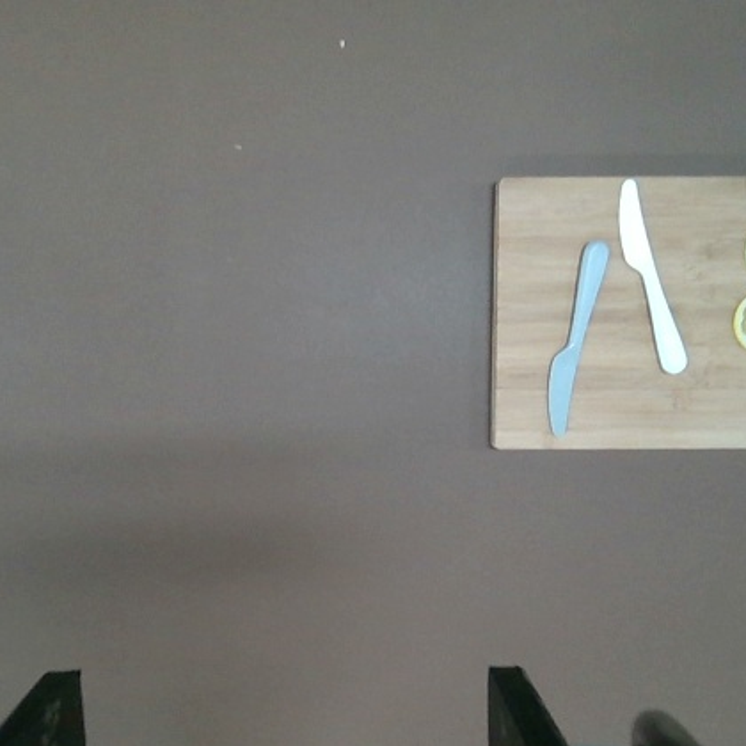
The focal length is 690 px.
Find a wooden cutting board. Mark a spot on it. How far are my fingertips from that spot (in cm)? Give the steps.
Where the fingertips would meet: at (285, 679), depth ≈ 16.4 cm
Wooden cutting board: at (736, 398), depth ≈ 61.8 cm
Forward = object depth − fingertip depth = 61.8 − 16.4 = 45.4 cm
Right of the fingertips ≈ 37.8 cm
Down from the fingertips ≈ -8.7 cm
Distance = √(forward² + right² + down²) = √(45.4² + 37.8² + (-8.7)²) = 59.7 cm
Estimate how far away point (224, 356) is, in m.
0.628
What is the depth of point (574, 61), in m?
0.600
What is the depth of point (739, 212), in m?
0.601
